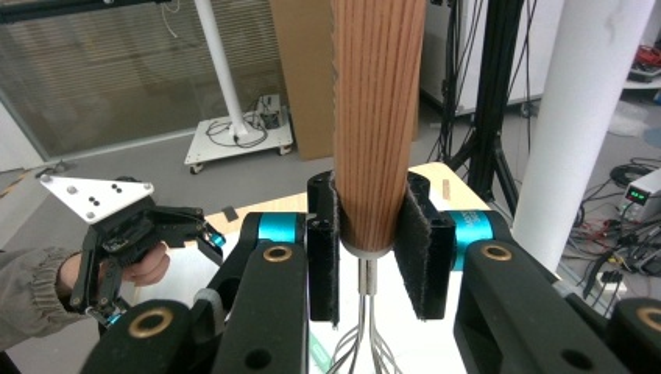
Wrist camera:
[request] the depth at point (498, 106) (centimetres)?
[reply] 126.5
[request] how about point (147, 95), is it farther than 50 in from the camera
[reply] yes
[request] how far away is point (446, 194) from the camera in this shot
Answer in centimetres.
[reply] 61.5
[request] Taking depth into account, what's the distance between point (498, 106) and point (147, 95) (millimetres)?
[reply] 2224
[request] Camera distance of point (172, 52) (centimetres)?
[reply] 224.5
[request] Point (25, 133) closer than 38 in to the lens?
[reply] no
